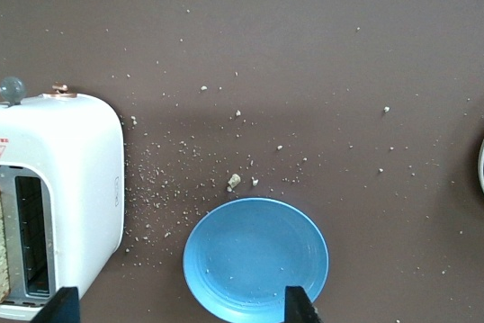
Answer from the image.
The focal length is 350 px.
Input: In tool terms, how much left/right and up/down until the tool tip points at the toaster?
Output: 12.6 centimetres to the left, 6.3 centimetres up
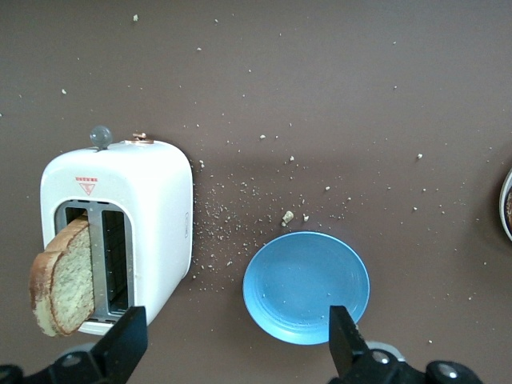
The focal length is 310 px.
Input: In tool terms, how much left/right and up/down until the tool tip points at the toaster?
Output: 12.2 centimetres to the left, 6.0 centimetres up
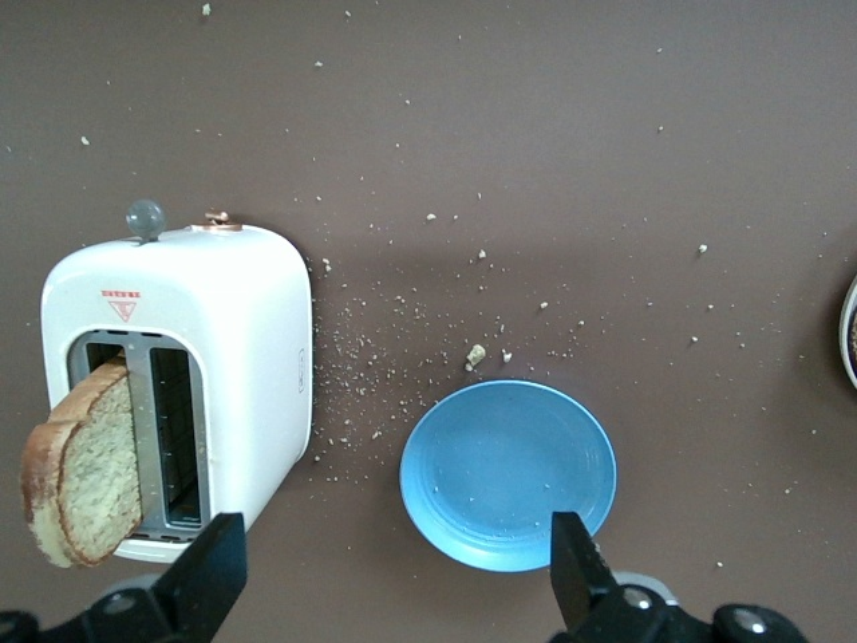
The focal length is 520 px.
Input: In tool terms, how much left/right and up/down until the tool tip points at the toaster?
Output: 12.6 centimetres to the left, 6.3 centimetres up
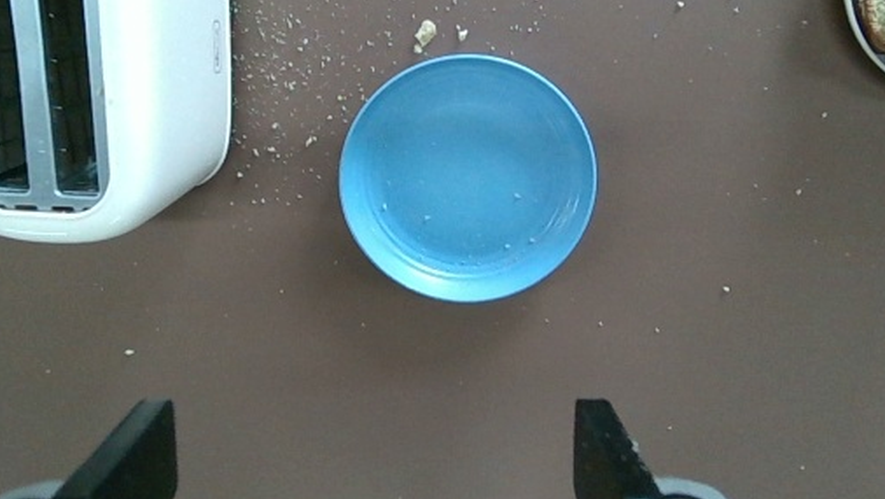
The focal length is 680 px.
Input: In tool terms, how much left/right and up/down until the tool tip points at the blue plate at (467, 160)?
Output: 4.7 centimetres to the right, 2.7 centimetres up
